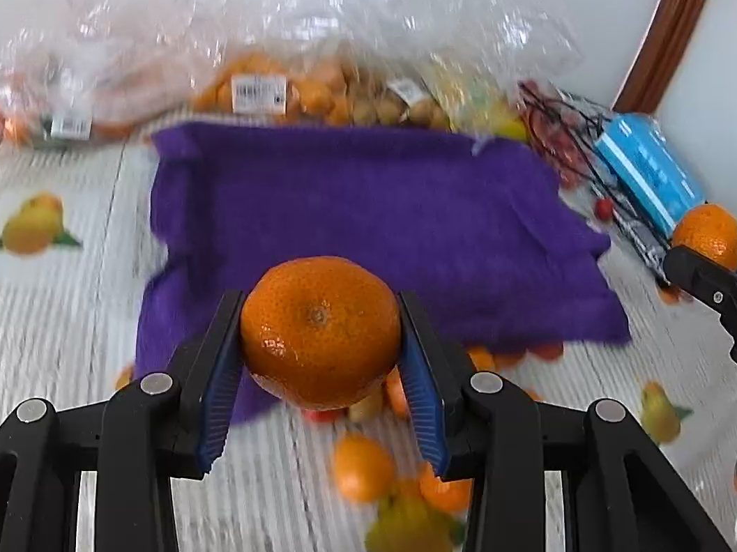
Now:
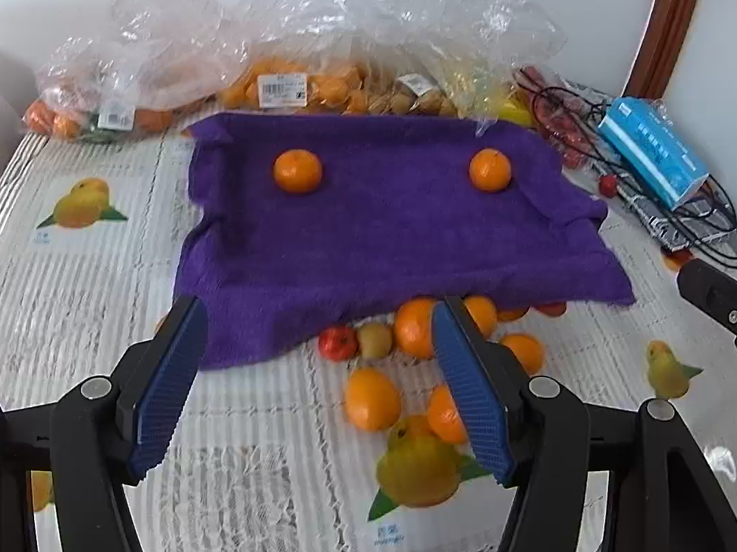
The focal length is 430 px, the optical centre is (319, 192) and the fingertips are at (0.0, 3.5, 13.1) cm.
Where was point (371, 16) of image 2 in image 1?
[371, 22]
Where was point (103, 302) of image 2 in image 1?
[58, 348]
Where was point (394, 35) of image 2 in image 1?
[398, 46]
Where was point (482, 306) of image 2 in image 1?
[482, 353]
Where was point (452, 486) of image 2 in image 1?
out of view
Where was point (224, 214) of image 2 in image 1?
[191, 252]
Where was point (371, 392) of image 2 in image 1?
[360, 459]
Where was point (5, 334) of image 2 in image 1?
out of view
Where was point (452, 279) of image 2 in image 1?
[447, 324]
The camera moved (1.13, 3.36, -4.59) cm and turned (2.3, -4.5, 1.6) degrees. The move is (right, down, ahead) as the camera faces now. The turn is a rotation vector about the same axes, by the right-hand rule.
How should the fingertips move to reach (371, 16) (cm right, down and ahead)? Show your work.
In image 1: (371, 22)
Lens distortion: small
Corrected for the turn = (371, 22) rotated by (-2.3, 4.5, -1.6) degrees = (400, 38)
Disparity in x = 400 − 371 = 29 px
Pixels from centre = 400 − 319 = 81 px
Depth = (focal length × move right − pixels from centre × move ahead) ÷ disparity = (430 × 1.13 − 81 × (-4.59)) ÷ 29 = (485.9 − (-371.79)) ÷ 29 = 857.69 ÷ 29 = 29.6 cm
Right of the camera ≈ 3.8 cm
Down from the camera ≈ -13.0 cm
From the fingertips = (right, down, depth) − fingertips = (3.8, -13.0, 29.6) − (0.0, 3.5, 13.1) = (3.8, -16.5, 16.5) cm
Would closing now pinch that exact spot? no
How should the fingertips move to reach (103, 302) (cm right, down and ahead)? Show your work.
In image 1: (58, 348)
Lens distortion: too large to triangulate
Depth by eye ≈ 28.1 cm
Right of the camera ≈ -15.9 cm
Down from the camera ≈ 8.1 cm
From the fingertips = (right, down, depth) − fingertips = (-15.9, 8.1, 28.1) − (0.0, 3.5, 13.1) = (-15.9, 4.6, 15.0) cm
Would closing now pinch that exact spot? no
